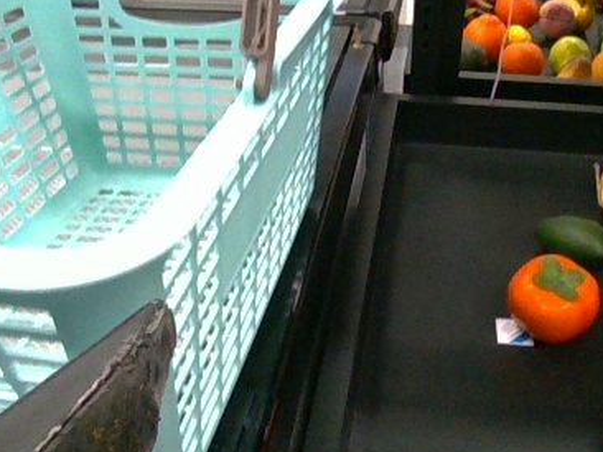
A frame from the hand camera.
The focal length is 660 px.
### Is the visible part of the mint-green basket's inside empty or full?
Empty.

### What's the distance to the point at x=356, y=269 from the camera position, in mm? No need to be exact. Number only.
617

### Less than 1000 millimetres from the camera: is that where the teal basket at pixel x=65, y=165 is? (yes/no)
yes

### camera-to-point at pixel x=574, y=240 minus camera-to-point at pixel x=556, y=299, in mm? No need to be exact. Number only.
95

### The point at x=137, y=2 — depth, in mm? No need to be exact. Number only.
506

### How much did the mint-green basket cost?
Can't tell from the photo.

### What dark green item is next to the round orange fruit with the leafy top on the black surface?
A smooth, dark green, oval fruit or vegetable is next to it.

